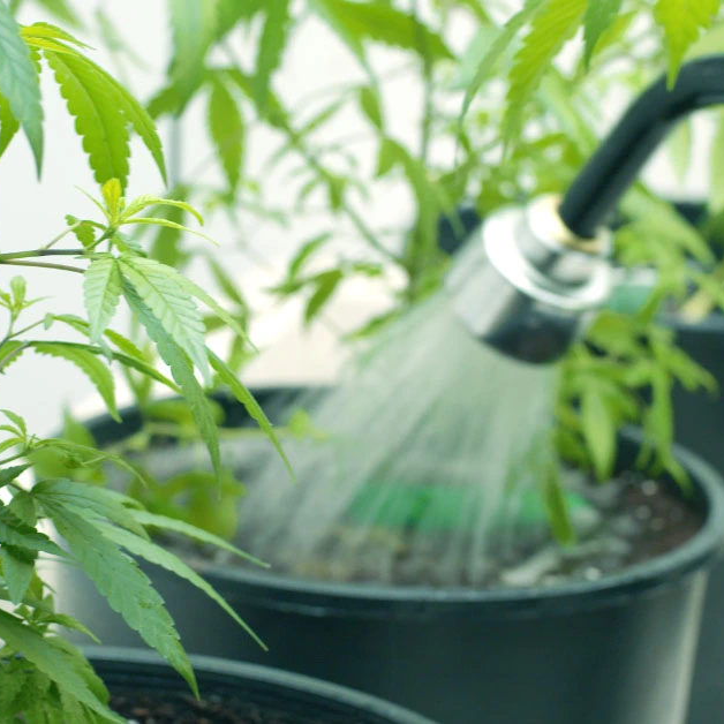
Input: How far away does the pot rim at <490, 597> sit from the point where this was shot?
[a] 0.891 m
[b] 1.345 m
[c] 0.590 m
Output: [a]
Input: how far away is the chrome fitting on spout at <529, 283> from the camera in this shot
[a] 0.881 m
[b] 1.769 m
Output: [a]
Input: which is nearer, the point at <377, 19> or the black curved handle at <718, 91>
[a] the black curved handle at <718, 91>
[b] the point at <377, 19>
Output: [a]
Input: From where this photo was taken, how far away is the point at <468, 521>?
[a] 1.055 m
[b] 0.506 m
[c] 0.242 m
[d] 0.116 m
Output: [a]
